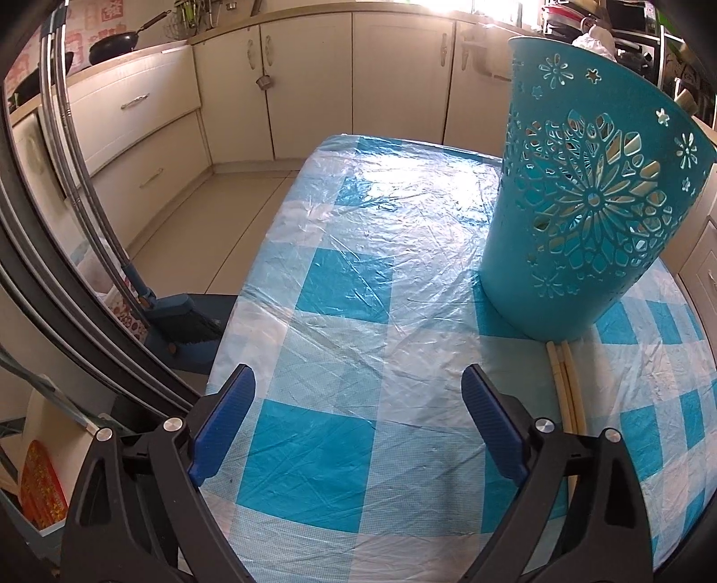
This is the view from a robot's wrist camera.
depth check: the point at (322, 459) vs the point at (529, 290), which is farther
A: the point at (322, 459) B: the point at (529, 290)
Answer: B
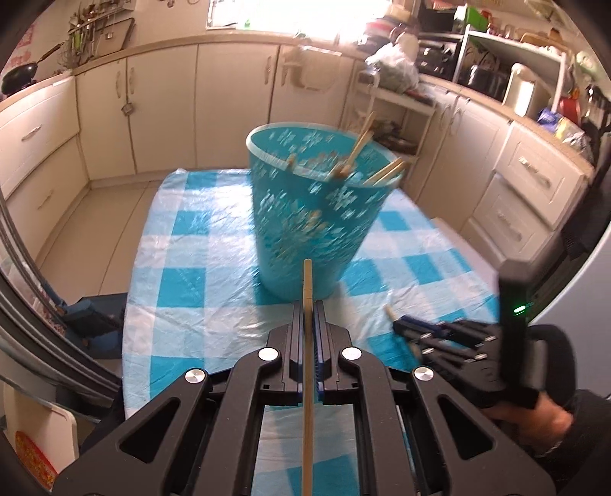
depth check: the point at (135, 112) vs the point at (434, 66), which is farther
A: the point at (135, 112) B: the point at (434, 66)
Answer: B
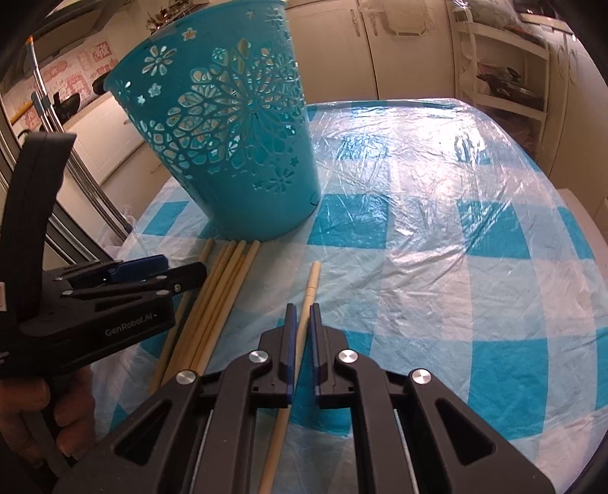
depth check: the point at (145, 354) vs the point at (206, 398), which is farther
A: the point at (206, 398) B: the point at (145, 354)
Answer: B
